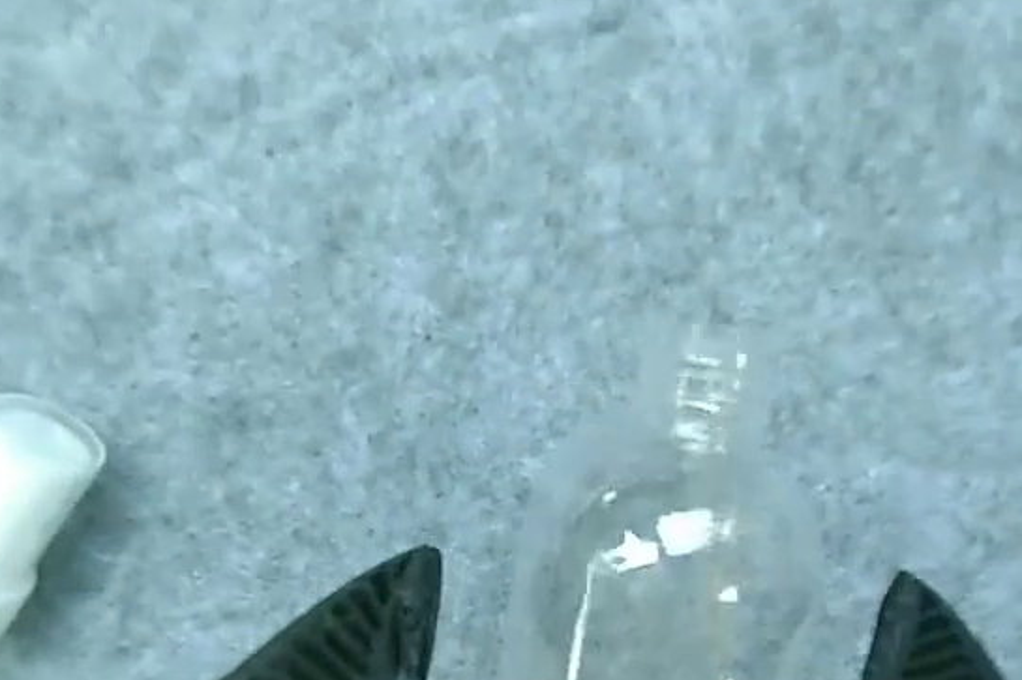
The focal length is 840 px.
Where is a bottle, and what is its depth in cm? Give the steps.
Pixel: (657, 615)
Endpoints: (514, 577), (803, 642)
Span in the image = √((803 − 514)² + (642 − 577)²) = 296 px
Actual span ≈ 5.2 cm
Distance from the camera = focal length × actual span / span in the image = 840 × 5.2 / 296 = 14.8 cm
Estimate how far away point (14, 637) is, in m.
0.141
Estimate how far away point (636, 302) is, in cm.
13.3
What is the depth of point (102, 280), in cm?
12.9
